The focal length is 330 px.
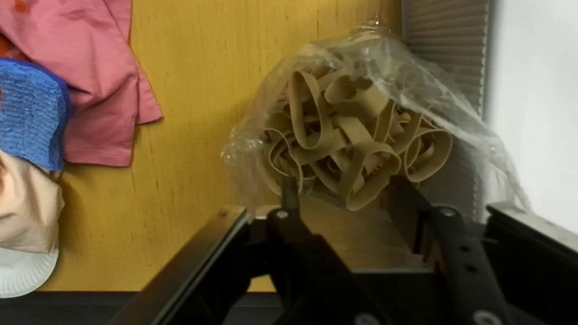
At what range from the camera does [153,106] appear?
38.5 cm

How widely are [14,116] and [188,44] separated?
187 mm

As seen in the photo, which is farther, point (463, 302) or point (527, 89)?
point (527, 89)

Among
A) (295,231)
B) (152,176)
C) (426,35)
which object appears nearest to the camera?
(295,231)

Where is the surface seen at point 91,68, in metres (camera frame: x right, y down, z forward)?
(-0.199, -0.096, 0.336)

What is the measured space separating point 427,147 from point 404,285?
17.5cm

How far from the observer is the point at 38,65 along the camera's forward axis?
31.1 cm

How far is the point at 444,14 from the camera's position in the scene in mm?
258

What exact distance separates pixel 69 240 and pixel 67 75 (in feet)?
0.82

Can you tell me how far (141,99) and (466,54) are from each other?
12.95 inches

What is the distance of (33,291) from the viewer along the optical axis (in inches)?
19.35

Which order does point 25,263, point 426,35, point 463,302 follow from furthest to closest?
1. point 25,263
2. point 426,35
3. point 463,302

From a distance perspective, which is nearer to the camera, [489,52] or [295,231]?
[295,231]

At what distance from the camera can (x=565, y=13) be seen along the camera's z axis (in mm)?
193

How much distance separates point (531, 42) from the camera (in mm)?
198

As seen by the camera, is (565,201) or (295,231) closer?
(295,231)

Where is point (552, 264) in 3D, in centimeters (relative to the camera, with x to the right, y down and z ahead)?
(7.8, 3.0, 9.8)

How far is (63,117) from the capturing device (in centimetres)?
32.4

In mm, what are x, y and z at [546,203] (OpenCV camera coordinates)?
(178, 28, 229)

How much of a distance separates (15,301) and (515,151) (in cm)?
65.8

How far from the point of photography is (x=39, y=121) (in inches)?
12.96

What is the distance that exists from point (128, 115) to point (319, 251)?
350mm

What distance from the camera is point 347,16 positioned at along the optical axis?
346mm
